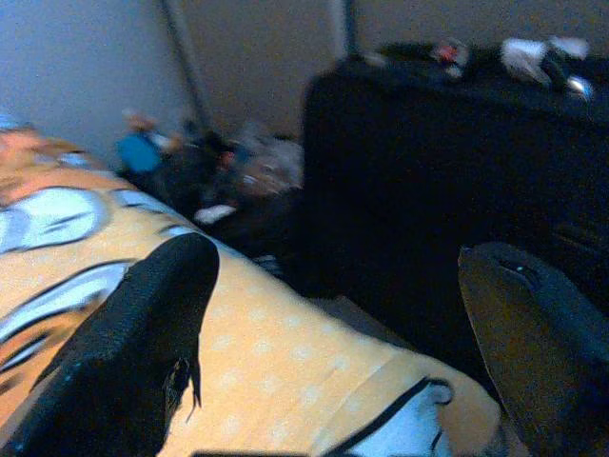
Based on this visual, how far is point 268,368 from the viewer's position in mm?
226

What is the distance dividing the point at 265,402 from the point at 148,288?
6.31 inches

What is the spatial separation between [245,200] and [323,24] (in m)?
0.459

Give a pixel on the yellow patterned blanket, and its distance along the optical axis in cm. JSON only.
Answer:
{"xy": [285, 362], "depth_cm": 23.1}

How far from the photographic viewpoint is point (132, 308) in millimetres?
67

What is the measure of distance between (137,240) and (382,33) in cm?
76.4

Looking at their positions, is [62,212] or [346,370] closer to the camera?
[346,370]

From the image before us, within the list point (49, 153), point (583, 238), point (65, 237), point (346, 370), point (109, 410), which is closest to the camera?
point (109, 410)

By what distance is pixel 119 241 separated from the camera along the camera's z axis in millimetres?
330

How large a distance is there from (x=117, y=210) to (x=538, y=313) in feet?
1.273

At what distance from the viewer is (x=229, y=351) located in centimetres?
23.3

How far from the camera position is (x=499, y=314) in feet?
0.272

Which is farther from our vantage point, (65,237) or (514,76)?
(514,76)

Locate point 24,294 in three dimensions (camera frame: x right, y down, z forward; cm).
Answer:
(-20.6, 4.7, 28.1)

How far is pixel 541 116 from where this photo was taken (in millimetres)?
472

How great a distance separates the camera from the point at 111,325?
0.064 m

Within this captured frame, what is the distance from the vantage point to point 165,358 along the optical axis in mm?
72

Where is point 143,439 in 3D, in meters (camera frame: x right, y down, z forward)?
(-0.029, 0.036, 0.067)
